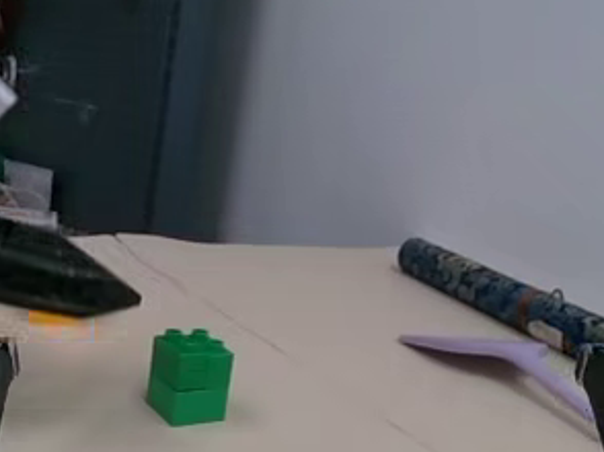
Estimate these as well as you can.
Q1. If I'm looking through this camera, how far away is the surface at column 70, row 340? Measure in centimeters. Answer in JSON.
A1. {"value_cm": 47.7}

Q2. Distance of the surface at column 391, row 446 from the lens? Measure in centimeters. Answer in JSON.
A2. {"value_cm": 41.2}

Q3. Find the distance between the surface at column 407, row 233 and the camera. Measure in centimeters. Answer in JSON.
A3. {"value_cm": 99.3}

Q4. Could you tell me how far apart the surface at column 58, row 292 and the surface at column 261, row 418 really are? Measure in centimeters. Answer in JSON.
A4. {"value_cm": 12.8}

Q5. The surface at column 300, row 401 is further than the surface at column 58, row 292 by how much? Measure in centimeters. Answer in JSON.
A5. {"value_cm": 9.3}

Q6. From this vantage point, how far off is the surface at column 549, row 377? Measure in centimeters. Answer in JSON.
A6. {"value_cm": 52.2}

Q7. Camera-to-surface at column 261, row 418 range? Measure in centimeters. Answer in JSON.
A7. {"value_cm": 41.9}

